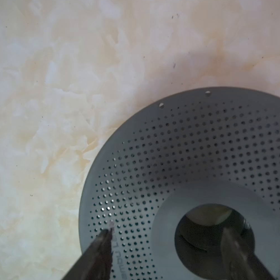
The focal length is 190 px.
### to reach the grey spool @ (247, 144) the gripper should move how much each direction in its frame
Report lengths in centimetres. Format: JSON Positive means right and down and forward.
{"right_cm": 5.2, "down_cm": -3.0, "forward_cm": 3.9}

